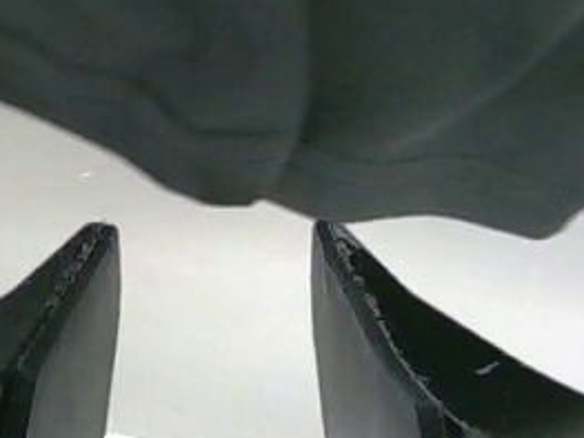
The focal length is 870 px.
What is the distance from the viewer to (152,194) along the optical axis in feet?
0.722

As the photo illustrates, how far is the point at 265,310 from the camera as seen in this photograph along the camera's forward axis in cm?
26.4

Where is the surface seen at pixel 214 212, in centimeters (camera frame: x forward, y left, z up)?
(22.6, 2.1, 0.2)

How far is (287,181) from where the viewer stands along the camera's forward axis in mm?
186

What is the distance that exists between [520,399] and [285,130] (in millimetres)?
99

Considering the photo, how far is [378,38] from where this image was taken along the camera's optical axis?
0.548 feet

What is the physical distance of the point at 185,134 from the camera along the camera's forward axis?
17.3cm

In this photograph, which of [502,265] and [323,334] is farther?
[502,265]

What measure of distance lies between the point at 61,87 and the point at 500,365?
0.364 feet

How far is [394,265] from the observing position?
0.792 ft

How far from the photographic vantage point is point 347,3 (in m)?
0.161

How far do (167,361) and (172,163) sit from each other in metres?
0.131

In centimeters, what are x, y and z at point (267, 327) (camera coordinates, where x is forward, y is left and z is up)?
(27.1, 0.8, -3.3)

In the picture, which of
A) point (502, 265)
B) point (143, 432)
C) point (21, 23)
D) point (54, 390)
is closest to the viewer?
point (54, 390)

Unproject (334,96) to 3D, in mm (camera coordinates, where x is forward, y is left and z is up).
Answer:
(174, -8, 25)

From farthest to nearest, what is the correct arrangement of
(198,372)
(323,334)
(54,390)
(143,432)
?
1. (143,432)
2. (198,372)
3. (323,334)
4. (54,390)

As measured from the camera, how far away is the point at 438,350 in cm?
9.4

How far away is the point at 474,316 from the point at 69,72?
0.144 meters

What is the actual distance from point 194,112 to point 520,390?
0.103 meters

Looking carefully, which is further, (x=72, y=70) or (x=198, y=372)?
(x=198, y=372)

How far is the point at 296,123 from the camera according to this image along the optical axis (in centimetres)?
17.1

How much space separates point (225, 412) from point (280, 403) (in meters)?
0.022
